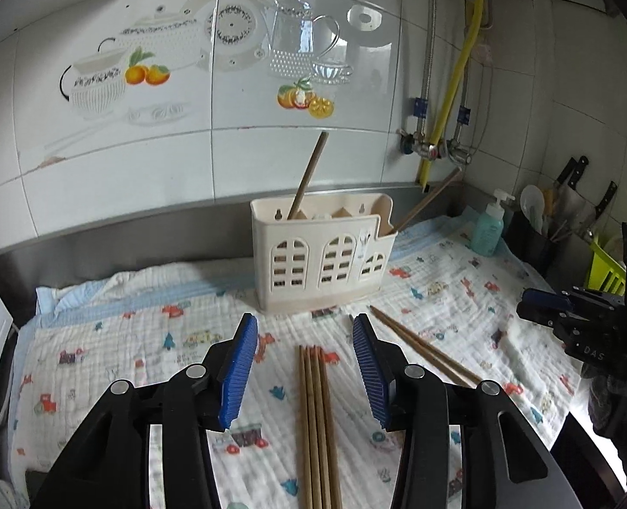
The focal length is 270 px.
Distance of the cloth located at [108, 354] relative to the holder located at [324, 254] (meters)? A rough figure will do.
About 0.31 m.
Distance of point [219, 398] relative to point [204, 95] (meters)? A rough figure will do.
About 0.37 m.
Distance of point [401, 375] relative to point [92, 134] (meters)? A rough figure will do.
About 0.43 m.
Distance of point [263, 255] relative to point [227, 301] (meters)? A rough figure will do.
About 0.11 m.
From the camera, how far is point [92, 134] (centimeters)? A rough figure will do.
About 25 cm.
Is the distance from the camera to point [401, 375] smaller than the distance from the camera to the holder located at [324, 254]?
Yep.
